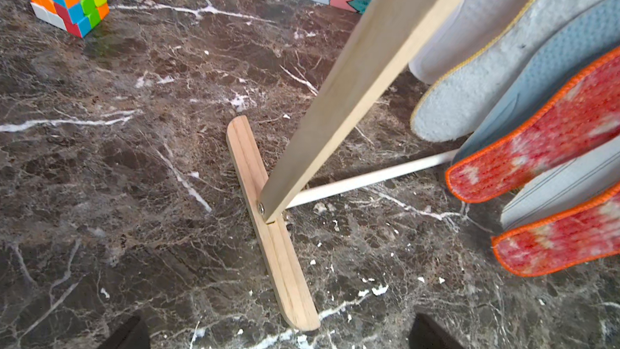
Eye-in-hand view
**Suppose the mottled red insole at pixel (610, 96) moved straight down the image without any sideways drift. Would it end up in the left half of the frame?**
No.

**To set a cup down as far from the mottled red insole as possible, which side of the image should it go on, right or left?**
Left.

